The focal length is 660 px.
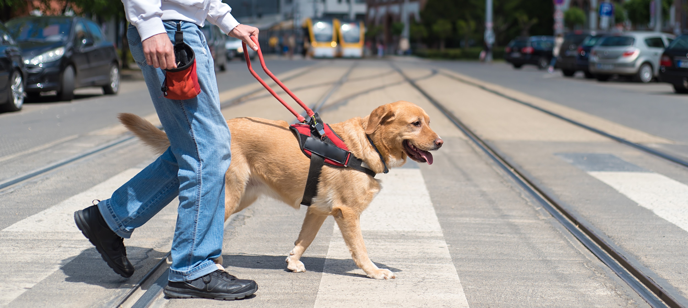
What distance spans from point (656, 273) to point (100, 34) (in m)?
13.8

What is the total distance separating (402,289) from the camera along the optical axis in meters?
3.35

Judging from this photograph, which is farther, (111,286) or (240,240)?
(240,240)

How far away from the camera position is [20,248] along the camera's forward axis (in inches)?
152

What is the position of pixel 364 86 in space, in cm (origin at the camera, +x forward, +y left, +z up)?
(1738, -53, 176)

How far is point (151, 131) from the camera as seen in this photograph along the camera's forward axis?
3285 millimetres

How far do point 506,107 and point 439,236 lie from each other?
364 inches

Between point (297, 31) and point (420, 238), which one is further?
point (297, 31)

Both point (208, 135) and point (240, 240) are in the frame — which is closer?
point (208, 135)

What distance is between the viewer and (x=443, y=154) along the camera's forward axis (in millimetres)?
7816

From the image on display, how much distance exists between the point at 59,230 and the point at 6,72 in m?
7.50

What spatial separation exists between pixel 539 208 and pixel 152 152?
3.22m

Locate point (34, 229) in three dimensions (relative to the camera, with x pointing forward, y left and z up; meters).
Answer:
(4.26, 1.99, -0.49)

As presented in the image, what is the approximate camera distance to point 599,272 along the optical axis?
369cm

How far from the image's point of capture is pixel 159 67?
111 inches

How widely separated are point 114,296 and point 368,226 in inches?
77.7

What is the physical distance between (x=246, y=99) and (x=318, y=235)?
31.4 feet

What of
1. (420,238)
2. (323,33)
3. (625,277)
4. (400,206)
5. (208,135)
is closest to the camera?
(208,135)

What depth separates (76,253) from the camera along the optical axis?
379 cm

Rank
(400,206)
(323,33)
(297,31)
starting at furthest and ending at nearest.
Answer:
(297,31) > (323,33) > (400,206)

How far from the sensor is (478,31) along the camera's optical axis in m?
58.1

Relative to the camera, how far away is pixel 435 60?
1895 inches

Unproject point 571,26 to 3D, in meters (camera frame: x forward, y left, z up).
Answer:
(47.50, -16.33, 9.14)
